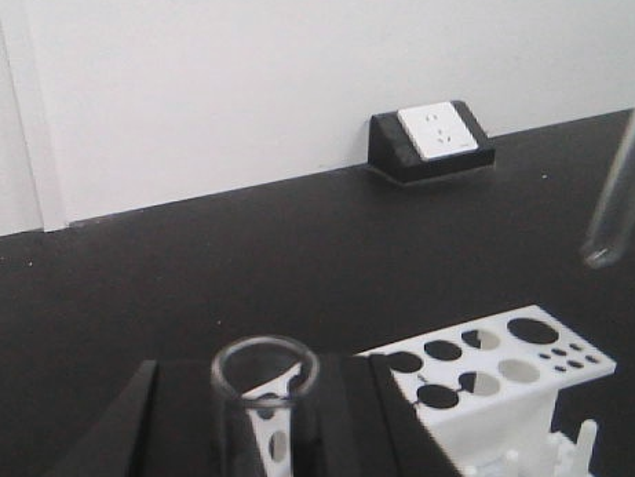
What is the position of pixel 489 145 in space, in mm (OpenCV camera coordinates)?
(232, -126, 942)

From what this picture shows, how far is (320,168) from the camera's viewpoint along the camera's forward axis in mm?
938

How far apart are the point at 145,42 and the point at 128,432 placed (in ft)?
2.388

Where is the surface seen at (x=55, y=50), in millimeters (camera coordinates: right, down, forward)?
(-281, -202, 711)

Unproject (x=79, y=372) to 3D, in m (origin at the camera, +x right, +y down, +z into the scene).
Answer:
(-0.197, 0.112, 0.549)

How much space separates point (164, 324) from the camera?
61.2cm

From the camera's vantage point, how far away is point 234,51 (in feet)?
2.650

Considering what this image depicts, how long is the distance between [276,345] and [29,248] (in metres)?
0.709

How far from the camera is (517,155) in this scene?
0.989m

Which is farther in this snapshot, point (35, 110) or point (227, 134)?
point (227, 134)

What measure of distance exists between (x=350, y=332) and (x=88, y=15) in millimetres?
438

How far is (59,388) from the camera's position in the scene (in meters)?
0.533

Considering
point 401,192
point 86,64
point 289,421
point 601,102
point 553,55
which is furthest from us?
point 601,102

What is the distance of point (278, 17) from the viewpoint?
816 mm

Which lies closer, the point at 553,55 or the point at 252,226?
the point at 252,226

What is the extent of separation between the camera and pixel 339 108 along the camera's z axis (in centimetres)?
91.1

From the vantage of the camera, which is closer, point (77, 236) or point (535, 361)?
point (535, 361)

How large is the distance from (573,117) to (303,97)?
1.597 ft

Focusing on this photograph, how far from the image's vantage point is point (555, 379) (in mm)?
405

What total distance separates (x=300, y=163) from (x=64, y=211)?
0.317 m

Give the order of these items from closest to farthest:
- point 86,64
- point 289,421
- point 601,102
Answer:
point 289,421, point 86,64, point 601,102

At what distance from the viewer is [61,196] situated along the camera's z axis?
780 millimetres

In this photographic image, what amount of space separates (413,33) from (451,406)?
0.646m
